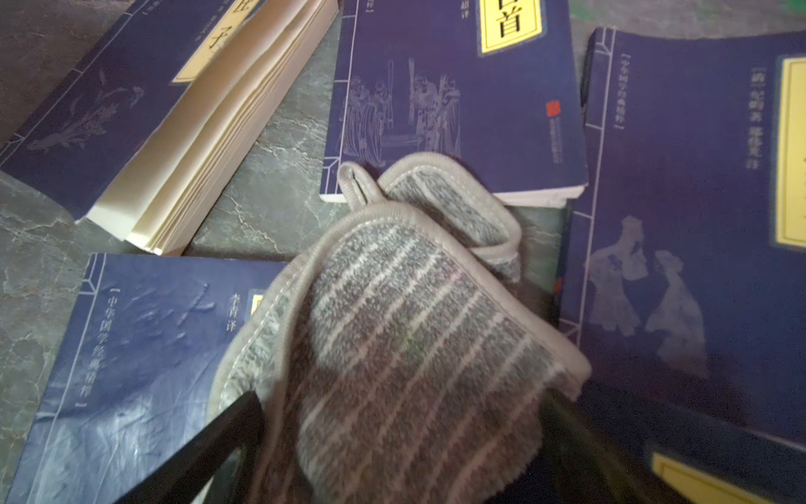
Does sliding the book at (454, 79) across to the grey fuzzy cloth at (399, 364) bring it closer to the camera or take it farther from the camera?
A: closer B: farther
A
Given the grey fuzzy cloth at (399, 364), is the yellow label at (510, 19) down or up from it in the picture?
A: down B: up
B
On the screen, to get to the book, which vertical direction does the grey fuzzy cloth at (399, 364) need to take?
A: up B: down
A
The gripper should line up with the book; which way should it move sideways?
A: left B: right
B
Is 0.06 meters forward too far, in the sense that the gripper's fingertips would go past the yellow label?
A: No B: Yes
A
